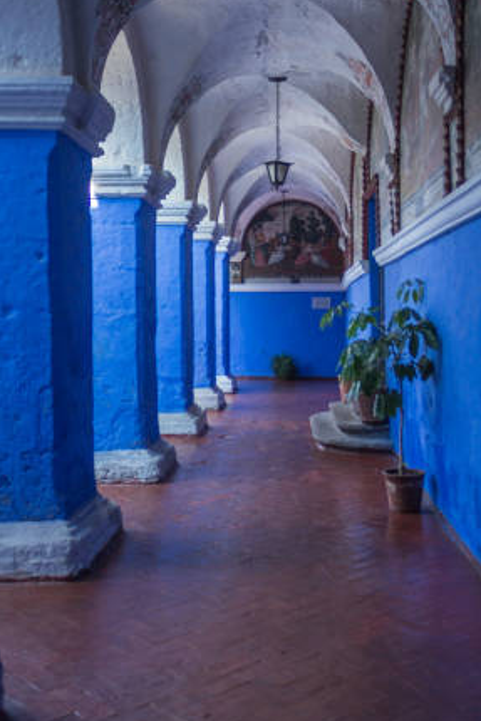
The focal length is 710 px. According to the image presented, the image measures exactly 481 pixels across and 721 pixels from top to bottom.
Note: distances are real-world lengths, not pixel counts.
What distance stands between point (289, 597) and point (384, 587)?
556 millimetres

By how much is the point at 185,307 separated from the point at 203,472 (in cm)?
262

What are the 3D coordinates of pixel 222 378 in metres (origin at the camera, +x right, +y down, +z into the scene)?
(-0.40, 0.38, 15.71)

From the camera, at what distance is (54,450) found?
430 centimetres

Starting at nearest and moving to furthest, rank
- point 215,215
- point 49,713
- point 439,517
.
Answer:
1. point 49,713
2. point 439,517
3. point 215,215

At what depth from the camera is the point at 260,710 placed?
9.07 feet

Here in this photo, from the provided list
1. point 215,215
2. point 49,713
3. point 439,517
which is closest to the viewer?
point 49,713

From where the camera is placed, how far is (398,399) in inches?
221

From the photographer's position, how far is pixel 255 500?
6.11m

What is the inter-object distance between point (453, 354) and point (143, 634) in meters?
2.71

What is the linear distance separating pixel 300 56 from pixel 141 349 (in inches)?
173

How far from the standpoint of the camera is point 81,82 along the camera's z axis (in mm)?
4448

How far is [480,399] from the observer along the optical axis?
414cm

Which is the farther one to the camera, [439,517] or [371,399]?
[371,399]

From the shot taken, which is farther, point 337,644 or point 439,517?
point 439,517

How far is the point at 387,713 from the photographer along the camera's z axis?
270 cm

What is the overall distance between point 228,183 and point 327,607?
11.6 meters

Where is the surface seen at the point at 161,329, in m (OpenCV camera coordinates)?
(-1.00, -0.40, 9.02)

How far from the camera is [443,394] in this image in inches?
203

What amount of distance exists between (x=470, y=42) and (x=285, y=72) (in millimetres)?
5339

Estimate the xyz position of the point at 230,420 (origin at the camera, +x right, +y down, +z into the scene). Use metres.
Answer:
(-0.15, 0.94, 11.32)

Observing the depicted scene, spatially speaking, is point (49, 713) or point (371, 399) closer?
point (49, 713)

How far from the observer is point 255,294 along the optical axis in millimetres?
20236
